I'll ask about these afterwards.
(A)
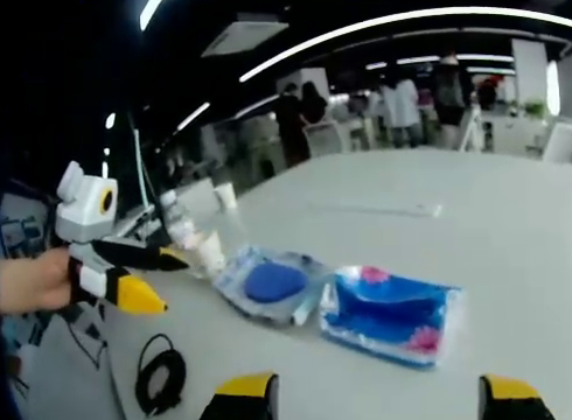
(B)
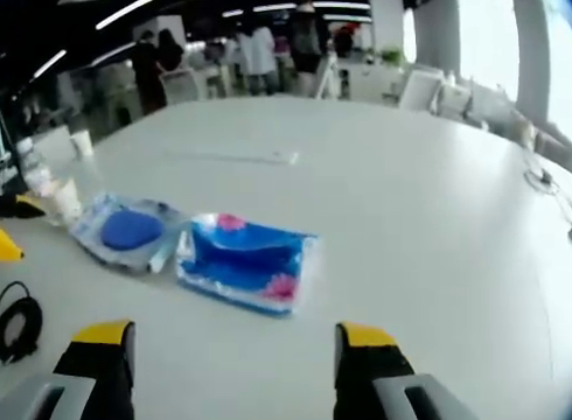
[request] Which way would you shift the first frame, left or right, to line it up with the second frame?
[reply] left
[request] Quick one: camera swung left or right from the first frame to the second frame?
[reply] right
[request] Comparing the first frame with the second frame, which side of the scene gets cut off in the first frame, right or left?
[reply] right
